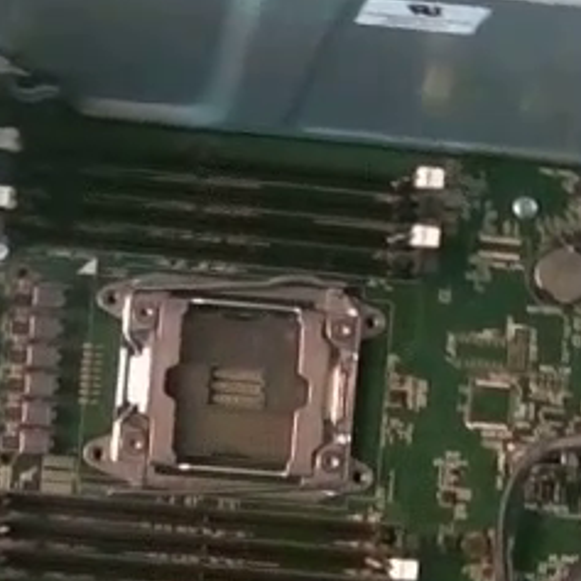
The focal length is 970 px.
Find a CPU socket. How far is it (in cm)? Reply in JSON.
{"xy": [236, 371], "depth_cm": 34.8}
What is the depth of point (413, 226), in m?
0.339
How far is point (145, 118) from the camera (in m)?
0.349
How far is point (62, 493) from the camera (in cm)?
34.8
